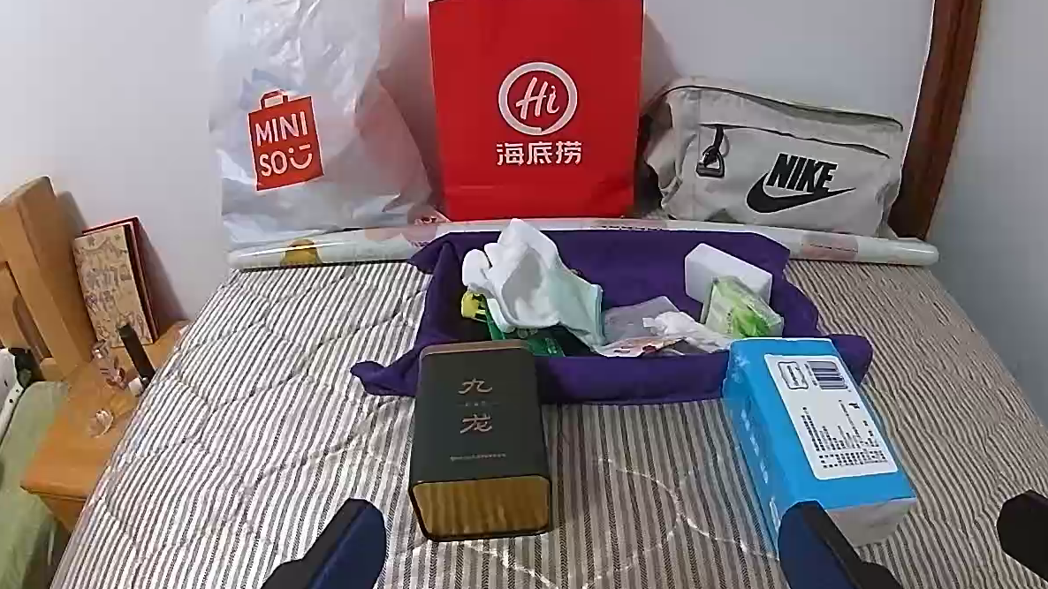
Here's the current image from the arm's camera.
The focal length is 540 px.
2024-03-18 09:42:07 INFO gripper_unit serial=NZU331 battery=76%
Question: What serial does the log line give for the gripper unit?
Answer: The serial is NZU331.

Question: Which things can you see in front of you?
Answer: I can see a MINISO bag, a red paper bag, a Nike bag, a long wrapped roll, a purple fabric tray holding small items, a dark tin and a blue pack on a striped bed cover.

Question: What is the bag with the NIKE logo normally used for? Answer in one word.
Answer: Carrying

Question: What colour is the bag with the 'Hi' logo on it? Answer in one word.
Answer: Red

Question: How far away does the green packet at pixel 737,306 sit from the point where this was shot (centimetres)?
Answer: 44.3 cm

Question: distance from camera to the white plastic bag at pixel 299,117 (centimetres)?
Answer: 46.2 cm

